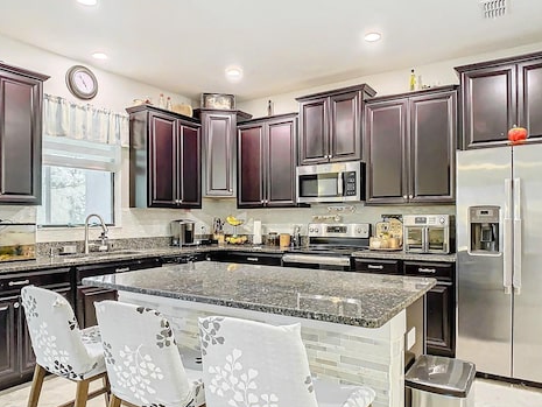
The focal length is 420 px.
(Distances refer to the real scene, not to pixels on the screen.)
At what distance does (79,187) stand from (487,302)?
4041 millimetres

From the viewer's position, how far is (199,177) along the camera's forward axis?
17.3 ft

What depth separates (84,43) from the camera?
3906 mm

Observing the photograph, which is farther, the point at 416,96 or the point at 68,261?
the point at 416,96

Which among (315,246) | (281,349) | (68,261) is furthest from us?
(315,246)

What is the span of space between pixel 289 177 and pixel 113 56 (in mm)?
2248

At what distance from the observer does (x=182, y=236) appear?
515 centimetres

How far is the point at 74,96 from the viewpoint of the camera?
4299mm

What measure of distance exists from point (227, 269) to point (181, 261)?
1874mm

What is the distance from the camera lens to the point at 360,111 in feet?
14.7

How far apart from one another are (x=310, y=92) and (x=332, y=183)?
4.53 ft

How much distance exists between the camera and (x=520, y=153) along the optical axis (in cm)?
325

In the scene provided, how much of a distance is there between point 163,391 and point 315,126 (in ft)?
12.3

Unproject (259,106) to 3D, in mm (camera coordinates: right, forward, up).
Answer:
(-157, 5778, 1299)

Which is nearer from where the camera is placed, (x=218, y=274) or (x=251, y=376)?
(x=251, y=376)

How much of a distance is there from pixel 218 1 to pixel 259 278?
213cm

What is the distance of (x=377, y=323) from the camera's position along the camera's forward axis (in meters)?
1.38

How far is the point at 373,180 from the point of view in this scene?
14.4 ft

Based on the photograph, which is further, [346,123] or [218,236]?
[218,236]

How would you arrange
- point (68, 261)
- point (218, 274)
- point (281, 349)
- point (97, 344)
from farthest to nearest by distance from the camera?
point (68, 261)
point (218, 274)
point (97, 344)
point (281, 349)

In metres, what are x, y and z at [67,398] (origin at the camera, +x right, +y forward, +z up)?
(-1.50, 2.97, -1.43)

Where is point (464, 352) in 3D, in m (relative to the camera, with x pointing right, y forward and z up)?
(1.61, 3.40, -1.25)

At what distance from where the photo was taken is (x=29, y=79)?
3.63m
